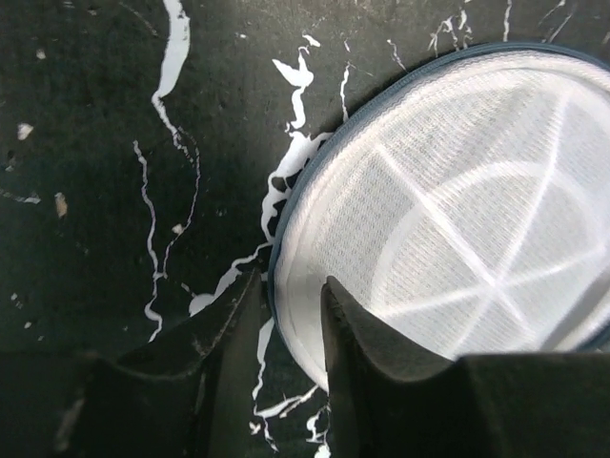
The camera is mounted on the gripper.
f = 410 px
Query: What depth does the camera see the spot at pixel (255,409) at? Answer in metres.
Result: 0.187 m
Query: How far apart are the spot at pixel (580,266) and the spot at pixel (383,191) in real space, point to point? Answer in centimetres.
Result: 9.0 cm
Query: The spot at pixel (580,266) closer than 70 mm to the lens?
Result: Nope
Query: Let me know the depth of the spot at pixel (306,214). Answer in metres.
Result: 0.139 m
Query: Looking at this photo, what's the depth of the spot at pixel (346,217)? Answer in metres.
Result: 0.142 m
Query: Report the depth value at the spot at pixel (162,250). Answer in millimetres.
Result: 143 mm
